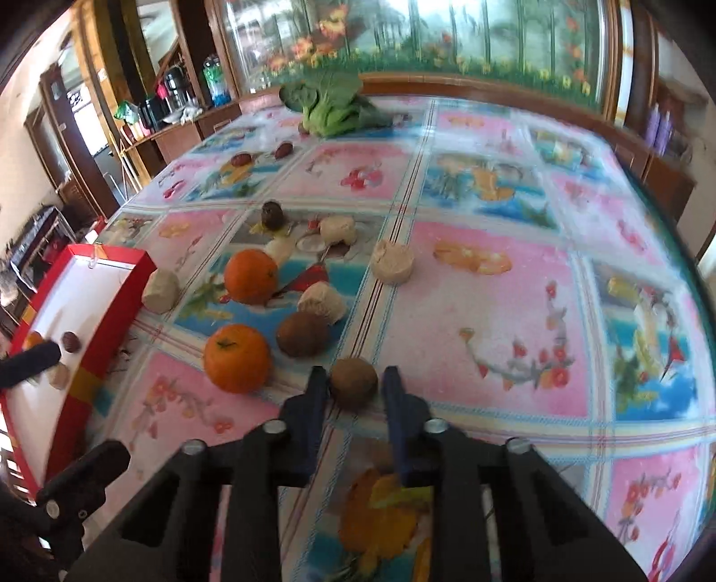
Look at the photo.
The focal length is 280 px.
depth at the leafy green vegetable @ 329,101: 29.4 cm
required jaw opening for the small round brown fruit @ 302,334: 2.7 cm
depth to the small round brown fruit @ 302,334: 13.0 cm
